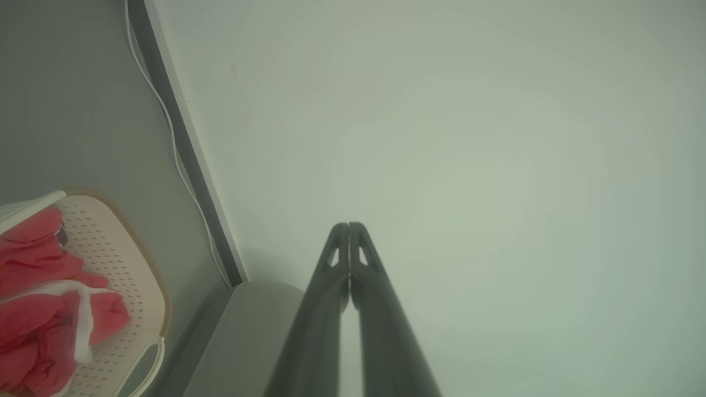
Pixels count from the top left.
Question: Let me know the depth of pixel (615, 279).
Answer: 82.8 cm.

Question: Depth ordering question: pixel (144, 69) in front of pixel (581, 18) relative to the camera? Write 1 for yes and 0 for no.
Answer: 0

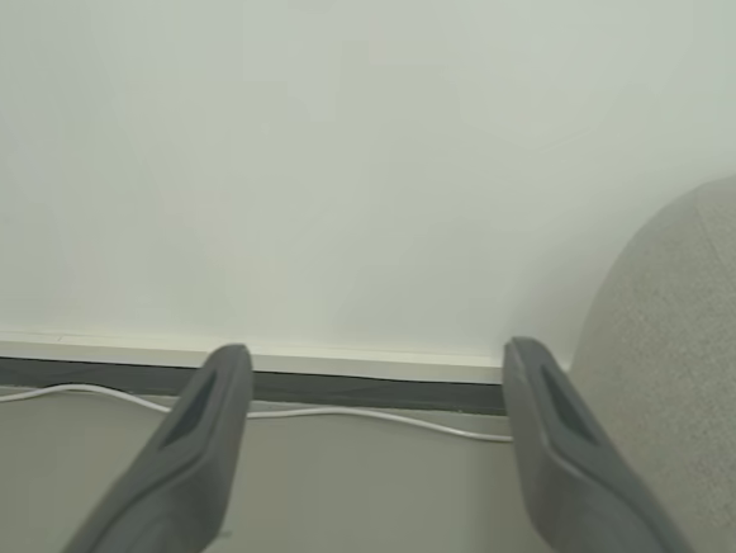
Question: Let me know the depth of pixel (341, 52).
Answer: 48.3 cm.

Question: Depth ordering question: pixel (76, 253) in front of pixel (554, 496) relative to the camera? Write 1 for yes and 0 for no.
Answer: 0

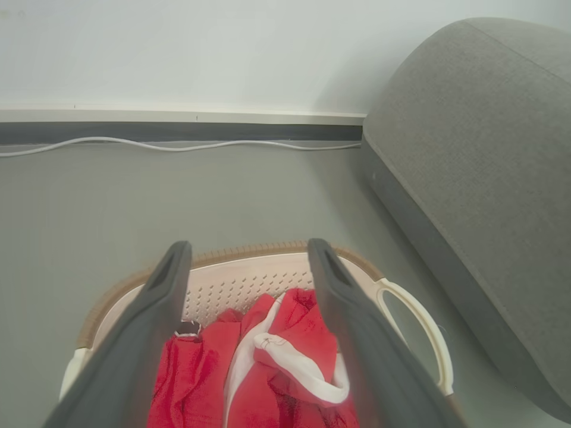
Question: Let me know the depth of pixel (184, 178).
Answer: 53.6 cm.

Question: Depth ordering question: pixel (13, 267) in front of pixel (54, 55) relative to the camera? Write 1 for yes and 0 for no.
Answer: 1

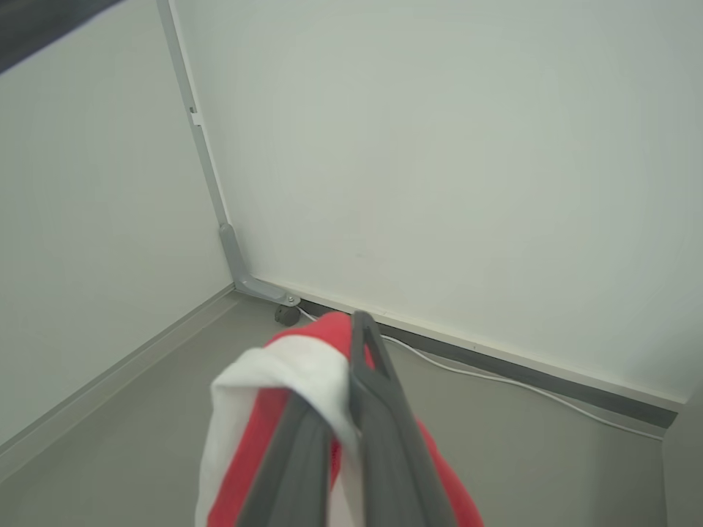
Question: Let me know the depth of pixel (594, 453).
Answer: 60.0 cm.

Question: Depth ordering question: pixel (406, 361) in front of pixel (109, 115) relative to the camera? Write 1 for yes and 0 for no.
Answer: 0

